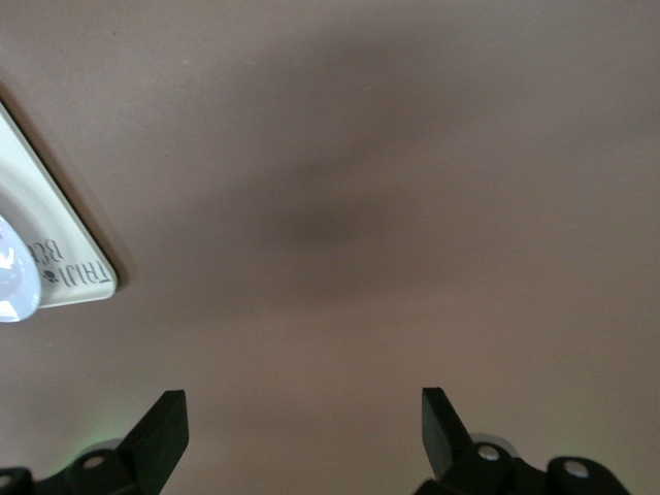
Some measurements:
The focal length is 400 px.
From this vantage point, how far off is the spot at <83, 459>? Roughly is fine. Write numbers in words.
ten centimetres

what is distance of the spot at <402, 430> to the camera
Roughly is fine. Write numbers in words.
fifty-two centimetres

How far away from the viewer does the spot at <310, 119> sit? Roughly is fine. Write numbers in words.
thirty-three centimetres

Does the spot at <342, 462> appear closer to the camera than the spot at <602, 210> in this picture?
nope

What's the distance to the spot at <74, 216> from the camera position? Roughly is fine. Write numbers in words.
forty-three centimetres

